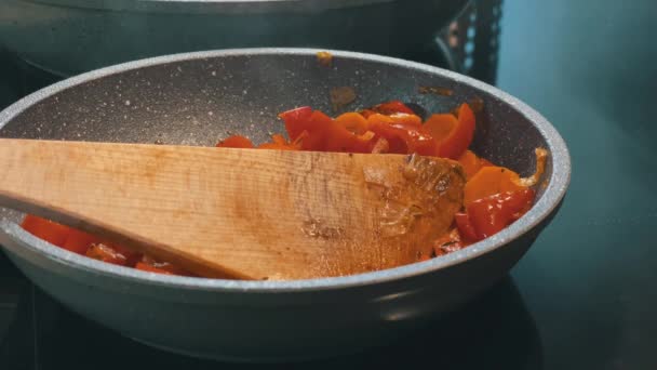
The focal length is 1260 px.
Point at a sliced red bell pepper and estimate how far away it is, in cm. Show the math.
Position in the image: (403, 136)
Edges: (367, 120), (437, 150)
Apparent size = sqrt((437 - 367)^2 + (150 - 120)^2) = 76 px
Real size ≈ 3.2 cm
Depth = focal length * real size / apparent size = 1260 * 3.2 / 76 = 53.1 cm
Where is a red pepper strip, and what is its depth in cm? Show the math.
Position in the image: (334, 136)
Edges: (305, 130), (373, 145)
Apparent size = sqrt((373 - 305)^2 + (145 - 130)^2) = 70 px
Real size ≈ 3.0 cm
Depth = focal length * real size / apparent size = 1260 * 3.0 / 70 = 54.0 cm
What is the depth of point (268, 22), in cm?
61.9
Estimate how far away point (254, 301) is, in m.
0.40
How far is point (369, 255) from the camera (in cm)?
47.7
